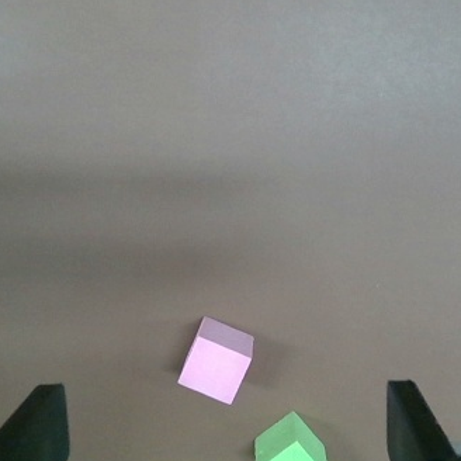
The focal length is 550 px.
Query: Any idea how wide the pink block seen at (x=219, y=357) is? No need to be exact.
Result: The pink block seen at (x=219, y=357): about 6 cm.
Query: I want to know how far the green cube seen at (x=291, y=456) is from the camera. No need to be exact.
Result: 59 cm or so.
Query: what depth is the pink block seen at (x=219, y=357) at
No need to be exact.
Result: Around 58 cm.
